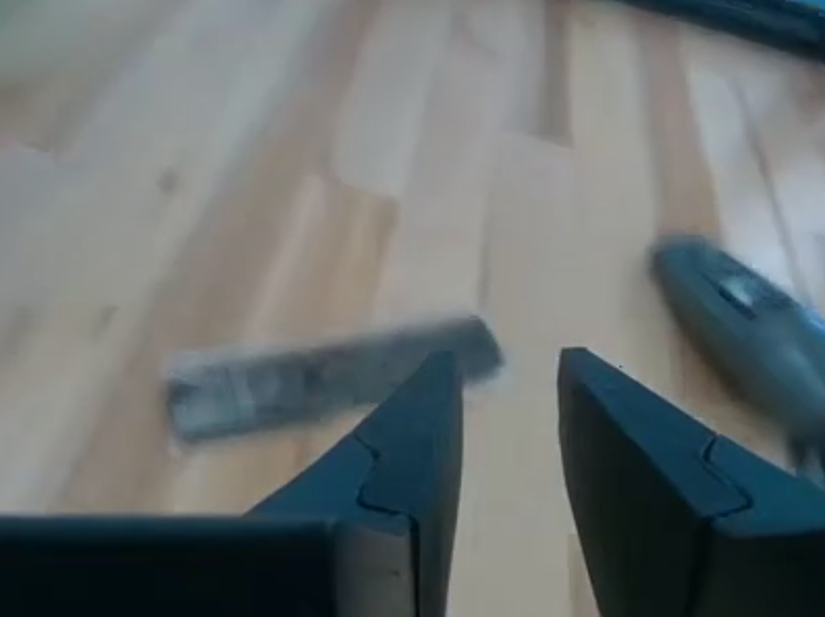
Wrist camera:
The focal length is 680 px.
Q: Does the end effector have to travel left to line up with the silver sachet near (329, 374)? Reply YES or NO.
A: YES
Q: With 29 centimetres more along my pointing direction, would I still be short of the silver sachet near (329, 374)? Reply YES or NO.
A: NO
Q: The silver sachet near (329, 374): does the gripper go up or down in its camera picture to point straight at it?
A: Down
